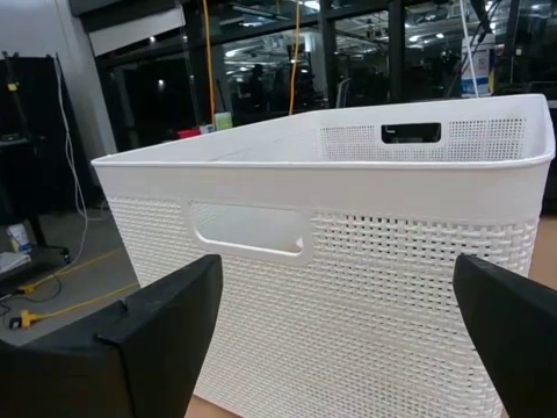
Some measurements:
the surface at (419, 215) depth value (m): 0.16
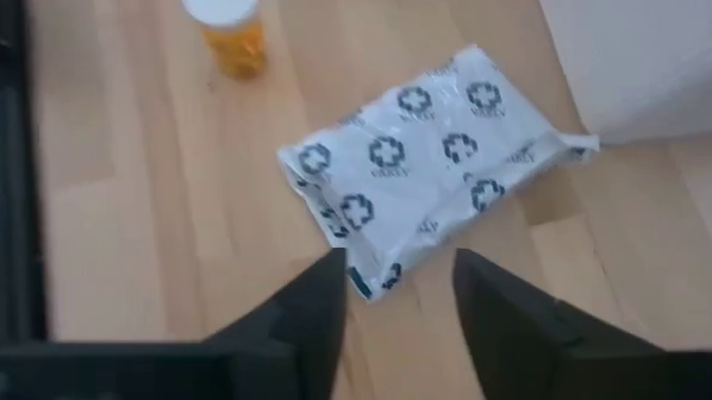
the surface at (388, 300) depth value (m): 0.26
